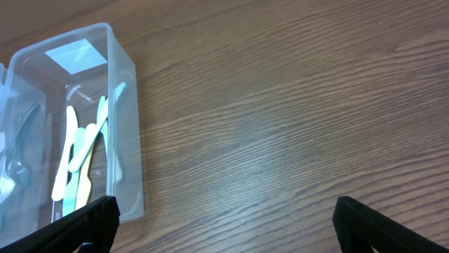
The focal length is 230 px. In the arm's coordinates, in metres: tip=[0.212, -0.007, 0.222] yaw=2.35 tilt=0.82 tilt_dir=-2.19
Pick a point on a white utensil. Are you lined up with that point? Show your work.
White utensil: pixel (75, 164)
Going straight down, the gripper lands at: (253, 213)
Offset right in the image ≈ -0.296 m
Offset up in the image ≈ 0.076 m
Image right, in the arm's axes = (cos(yaw), sin(yaw)) = (cos(2.35), sin(2.35)) = (-0.703, 0.711)
Image up, in the arm's axes = (-sin(yaw), cos(yaw)) = (-0.711, -0.703)
Move = offset right · image right + offset up · image up = -0.296 · (-0.703, 0.711) + 0.076 · (-0.711, -0.703) = (0.154, -0.264) m
Goal = tip + move = (0.212, -0.007) + (0.154, -0.264) = (0.366, -0.271) m
Length of the move = √(0.154² + (-0.264)²) = 0.306 m
Lined up (within 0.02 m)? 0.306 ≥ 0.02, so no
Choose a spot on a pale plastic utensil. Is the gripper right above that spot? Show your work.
Pale plastic utensil: pixel (58, 192)
Going straight down, the gripper lands at: (253, 213)
Offset right in the image ≈ -0.318 m
Offset up in the image ≈ 0.029 m
Image right, in the arm's axes = (cos(yaw), sin(yaw)) = (cos(2.35), sin(2.35)) = (-0.703, 0.711)
Image up, in the arm's axes = (-sin(yaw), cos(yaw)) = (-0.711, -0.703)
Move = offset right · image right + offset up · image up = -0.318 · (-0.703, 0.711) + 0.029 · (-0.711, -0.703) = (0.203, -0.246) m
Goal = tip + move = (0.212, -0.007) + (0.203, -0.246) = (0.415, -0.253) m
Length of the move = √(0.203² + (-0.246)²) = 0.319 m
Lined up (within 0.02 m)? 0.319 ≥ 0.02, so no
